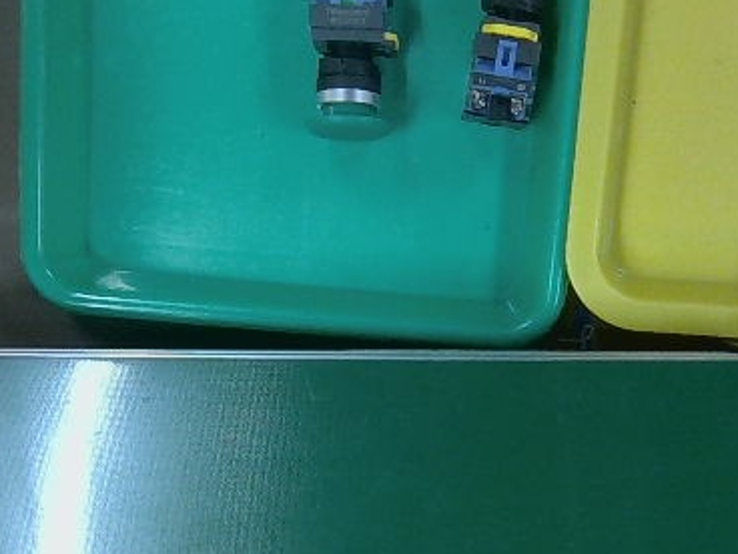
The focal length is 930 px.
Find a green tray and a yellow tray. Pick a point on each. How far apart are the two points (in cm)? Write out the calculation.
Green tray: pixel (195, 195), depth ≈ 44.7 cm
Yellow tray: pixel (730, 35), depth ≈ 43.3 cm
Offset across the image ≈ 26.2 cm
Depth offset = 44.7 − 43.3 = 1.4 cm
Distance = √(offset across the image² + depth offset²) = √(26.2² + 1.4²) = 26.2 cm
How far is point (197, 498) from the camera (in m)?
0.406
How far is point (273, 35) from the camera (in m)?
0.435
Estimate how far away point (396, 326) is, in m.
0.435
